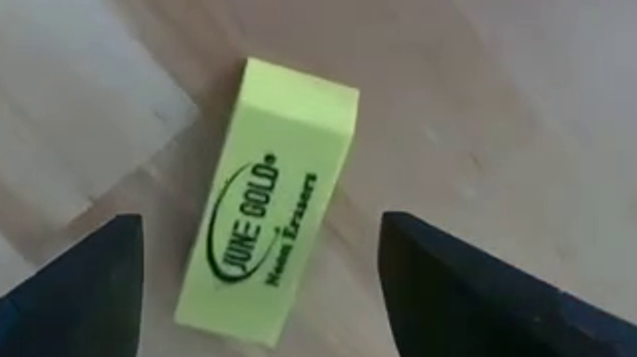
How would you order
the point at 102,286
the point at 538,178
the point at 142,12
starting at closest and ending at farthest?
1. the point at 102,286
2. the point at 142,12
3. the point at 538,178

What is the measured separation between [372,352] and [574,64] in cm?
6.5

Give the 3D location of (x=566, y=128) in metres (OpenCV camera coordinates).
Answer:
(0.042, -0.009, 0.122)

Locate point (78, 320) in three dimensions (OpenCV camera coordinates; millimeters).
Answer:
(-25, 15, 66)

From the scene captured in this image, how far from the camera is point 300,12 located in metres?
0.107

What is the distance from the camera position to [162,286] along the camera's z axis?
0.400ft

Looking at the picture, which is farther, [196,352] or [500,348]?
[196,352]

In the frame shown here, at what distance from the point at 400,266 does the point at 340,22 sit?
40 millimetres

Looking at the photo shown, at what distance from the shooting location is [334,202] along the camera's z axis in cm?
12.1

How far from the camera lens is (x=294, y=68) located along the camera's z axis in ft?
0.362

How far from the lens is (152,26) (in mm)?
105

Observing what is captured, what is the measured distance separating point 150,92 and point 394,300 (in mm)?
52

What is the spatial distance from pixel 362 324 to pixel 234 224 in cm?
3.5

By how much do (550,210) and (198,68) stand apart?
69 mm

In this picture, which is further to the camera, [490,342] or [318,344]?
[318,344]

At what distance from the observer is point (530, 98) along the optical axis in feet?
0.389

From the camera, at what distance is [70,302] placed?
0.228 ft

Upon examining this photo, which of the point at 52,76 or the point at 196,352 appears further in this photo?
the point at 196,352

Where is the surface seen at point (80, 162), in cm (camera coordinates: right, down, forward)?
(-4.2, -0.3, 11.1)

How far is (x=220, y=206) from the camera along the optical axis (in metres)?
0.111

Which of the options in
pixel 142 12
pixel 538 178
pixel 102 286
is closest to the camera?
pixel 102 286

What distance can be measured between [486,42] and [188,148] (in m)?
0.054

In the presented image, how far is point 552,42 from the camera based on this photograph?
115mm
